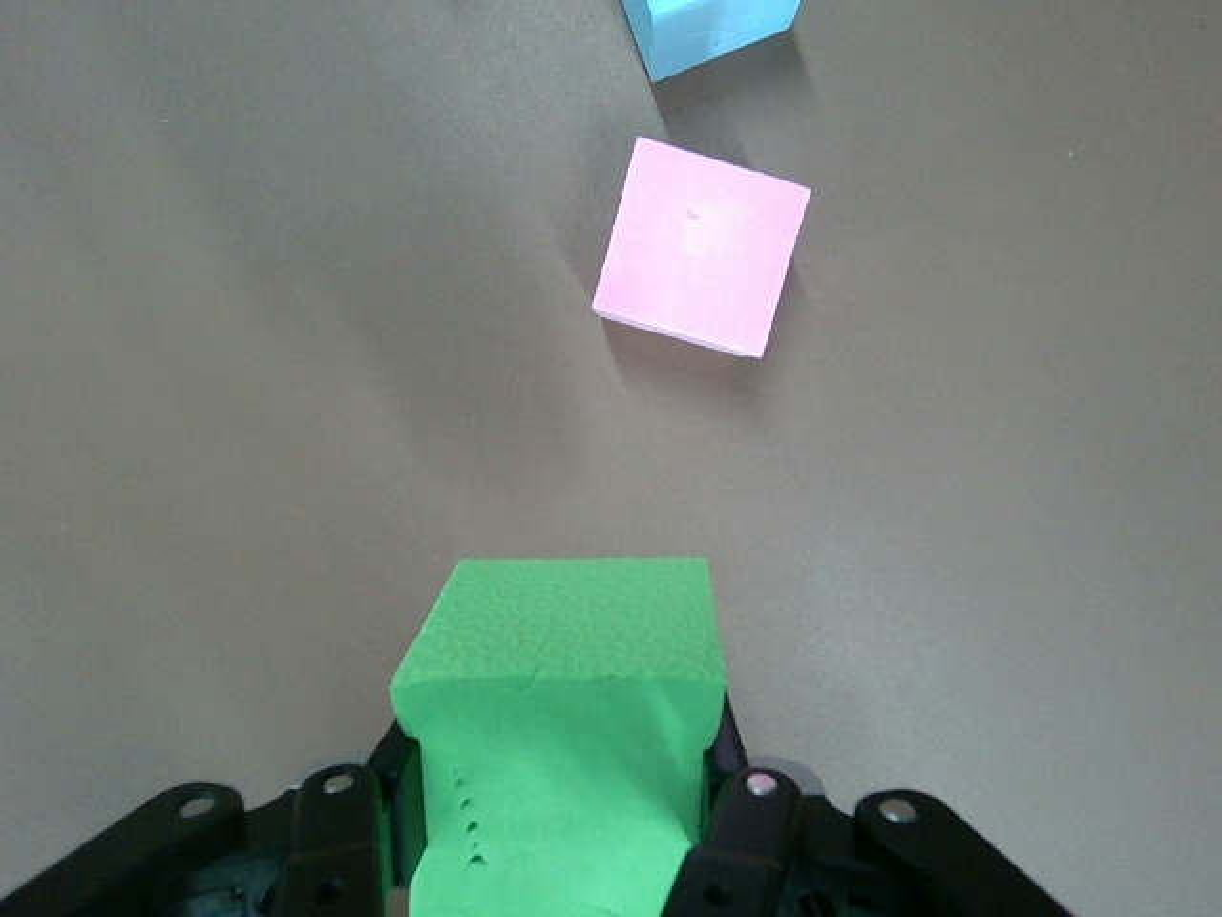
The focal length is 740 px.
If this photo were converted to a disparity image with closer points shown lighter, which would be lighter, the pink block seen at 707,228 or the green foam?
[a] the green foam [b] the pink block
[a] the green foam
Assuming they are the same real size, which would fill less of this camera's frame, the pink block seen at 707,228 or the green foam?
[a] the pink block [b] the green foam
[a] the pink block
